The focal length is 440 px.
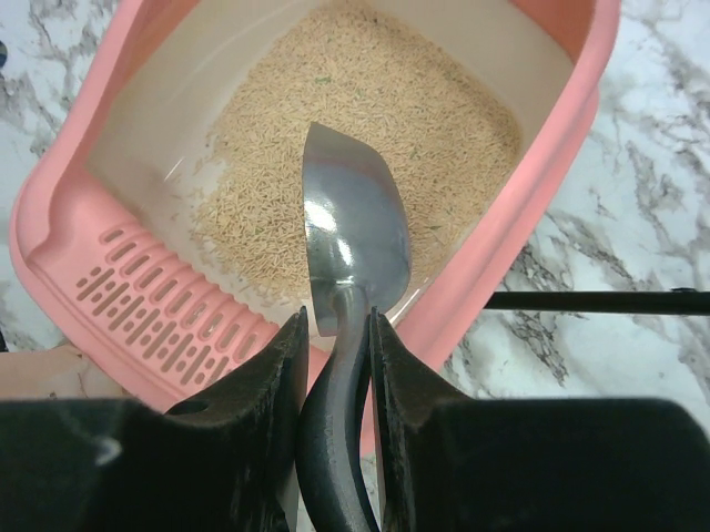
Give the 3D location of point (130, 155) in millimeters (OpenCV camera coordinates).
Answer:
(-172, -85, 327)

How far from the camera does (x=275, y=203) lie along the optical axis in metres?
0.350

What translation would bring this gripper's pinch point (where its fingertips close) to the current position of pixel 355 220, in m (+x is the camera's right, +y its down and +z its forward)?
(0.005, -0.037, 0.010)

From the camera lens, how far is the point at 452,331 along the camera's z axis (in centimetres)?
25.5

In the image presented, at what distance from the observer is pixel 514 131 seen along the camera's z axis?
0.367 meters

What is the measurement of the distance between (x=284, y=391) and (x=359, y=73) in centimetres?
33.3

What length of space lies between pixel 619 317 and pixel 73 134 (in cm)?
41.1

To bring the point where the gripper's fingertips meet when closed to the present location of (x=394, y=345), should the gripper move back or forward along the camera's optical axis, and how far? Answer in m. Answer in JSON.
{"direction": "back", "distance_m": 0.035}

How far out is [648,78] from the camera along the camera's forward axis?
1.294ft

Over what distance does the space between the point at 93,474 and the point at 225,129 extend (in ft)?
1.212

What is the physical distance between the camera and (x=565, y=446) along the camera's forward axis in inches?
1.25

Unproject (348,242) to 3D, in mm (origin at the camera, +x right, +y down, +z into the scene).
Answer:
(-3, -9, 156)

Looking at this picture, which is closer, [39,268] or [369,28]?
[39,268]

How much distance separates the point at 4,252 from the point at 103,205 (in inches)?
5.97

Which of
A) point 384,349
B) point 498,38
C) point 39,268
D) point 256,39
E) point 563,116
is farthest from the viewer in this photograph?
point 256,39

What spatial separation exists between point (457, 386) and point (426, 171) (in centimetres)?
17.5

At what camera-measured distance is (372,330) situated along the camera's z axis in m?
0.130

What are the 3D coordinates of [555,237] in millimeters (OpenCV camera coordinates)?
(165, -26, 363)

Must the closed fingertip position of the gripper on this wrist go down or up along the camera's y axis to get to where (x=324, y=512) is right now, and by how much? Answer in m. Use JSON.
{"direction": "down", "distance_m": 0.032}

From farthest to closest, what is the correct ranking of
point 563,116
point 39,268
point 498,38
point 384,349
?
1. point 498,38
2. point 39,268
3. point 563,116
4. point 384,349

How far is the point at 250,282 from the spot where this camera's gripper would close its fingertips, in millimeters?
215

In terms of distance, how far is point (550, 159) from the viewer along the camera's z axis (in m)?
0.222

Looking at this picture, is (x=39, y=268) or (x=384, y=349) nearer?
(x=384, y=349)

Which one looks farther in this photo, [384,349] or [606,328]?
[606,328]

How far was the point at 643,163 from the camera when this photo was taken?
1.242 ft

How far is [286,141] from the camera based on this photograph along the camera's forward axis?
1.175 feet

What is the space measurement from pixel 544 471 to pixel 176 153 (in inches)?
15.26
